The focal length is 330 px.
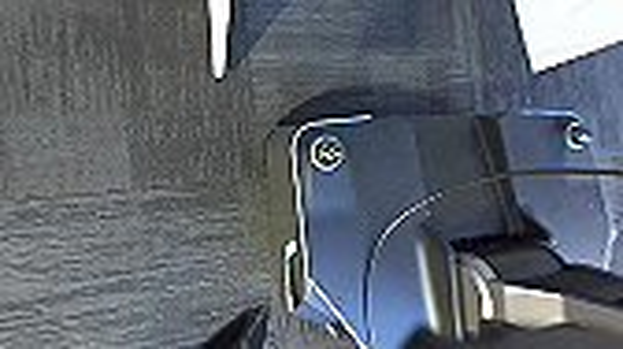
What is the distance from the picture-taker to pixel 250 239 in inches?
29.83

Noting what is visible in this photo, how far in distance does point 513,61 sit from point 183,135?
96.8 centimetres

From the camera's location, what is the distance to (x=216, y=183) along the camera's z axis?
74.0 centimetres

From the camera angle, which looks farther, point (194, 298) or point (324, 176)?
point (194, 298)

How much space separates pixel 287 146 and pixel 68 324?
1.845 feet

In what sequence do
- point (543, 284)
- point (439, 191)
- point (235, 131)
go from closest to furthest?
point (543, 284), point (439, 191), point (235, 131)

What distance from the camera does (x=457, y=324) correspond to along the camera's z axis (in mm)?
509

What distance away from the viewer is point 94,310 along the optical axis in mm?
665

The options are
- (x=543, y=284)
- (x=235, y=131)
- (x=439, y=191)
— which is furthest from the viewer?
(x=235, y=131)

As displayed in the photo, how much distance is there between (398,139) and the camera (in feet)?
1.887

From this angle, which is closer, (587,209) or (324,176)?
(324,176)

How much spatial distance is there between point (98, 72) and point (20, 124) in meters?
0.174

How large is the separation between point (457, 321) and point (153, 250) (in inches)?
23.25

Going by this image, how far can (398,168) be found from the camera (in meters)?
0.564

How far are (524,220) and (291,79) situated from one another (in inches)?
22.54

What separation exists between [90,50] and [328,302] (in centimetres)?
67.6

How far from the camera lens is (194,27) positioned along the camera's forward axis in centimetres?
73.3

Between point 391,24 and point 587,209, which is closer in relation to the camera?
point 587,209

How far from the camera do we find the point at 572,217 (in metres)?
0.648

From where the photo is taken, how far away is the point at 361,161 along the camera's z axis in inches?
21.50

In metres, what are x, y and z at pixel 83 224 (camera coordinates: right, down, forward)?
(-0.447, 0.082, 0.662)

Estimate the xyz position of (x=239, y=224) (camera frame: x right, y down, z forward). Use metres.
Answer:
(-0.153, 0.092, 0.751)

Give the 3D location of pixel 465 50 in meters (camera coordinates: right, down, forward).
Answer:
(0.452, -0.382, 0.947)
